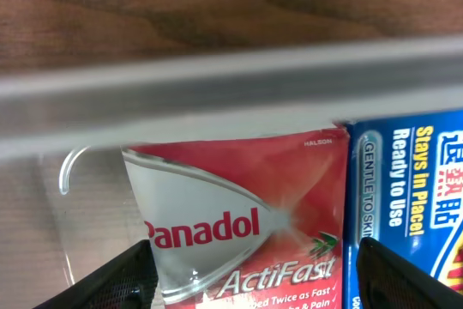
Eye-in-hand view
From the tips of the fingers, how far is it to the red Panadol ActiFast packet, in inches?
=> approximately 1.1 inches
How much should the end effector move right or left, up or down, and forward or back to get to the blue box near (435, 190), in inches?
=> right 2.7 inches, then up 0.6 inches, then forward 0.6 inches
